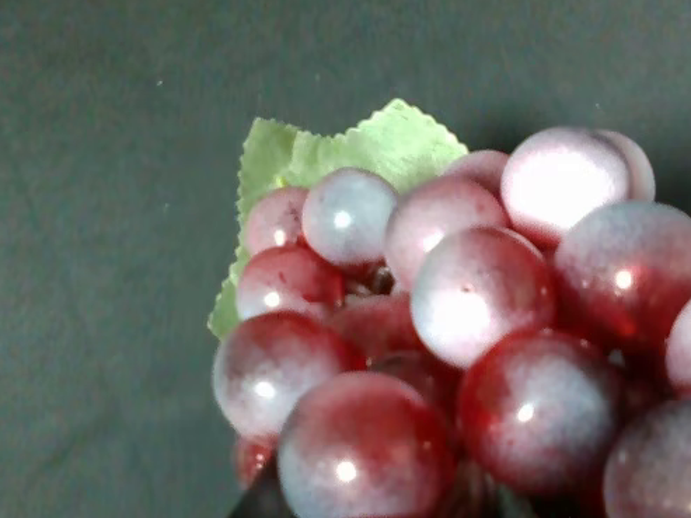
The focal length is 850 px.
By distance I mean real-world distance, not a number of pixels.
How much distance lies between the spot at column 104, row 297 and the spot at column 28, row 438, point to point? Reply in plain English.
~5.7 centimeters
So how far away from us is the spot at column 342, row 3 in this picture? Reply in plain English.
28.4 centimeters or so.
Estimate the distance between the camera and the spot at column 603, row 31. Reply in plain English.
Looks like 28.0 centimeters.
